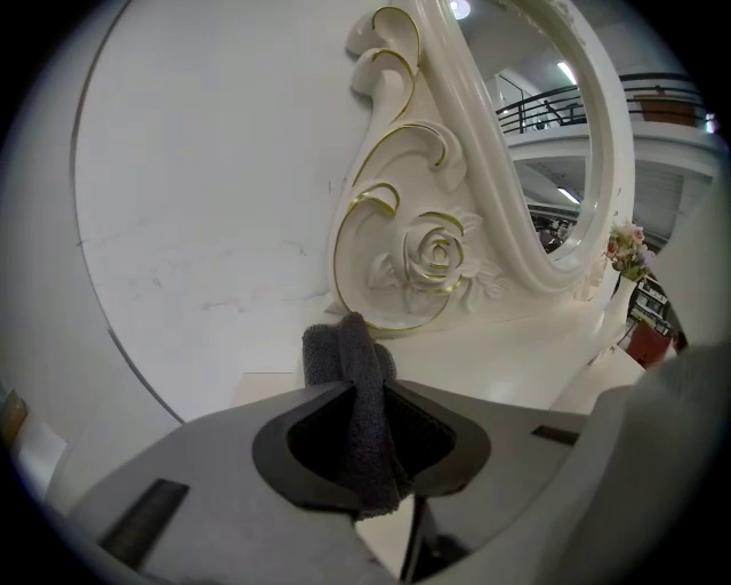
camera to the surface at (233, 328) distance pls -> 189 millimeters.
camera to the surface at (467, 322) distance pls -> 194 millimeters.
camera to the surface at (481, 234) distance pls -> 144 millimeters.
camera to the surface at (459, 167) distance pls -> 111 millimeters.
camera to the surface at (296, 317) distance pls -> 195 millimeters.
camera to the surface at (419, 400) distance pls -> 72 millimeters.
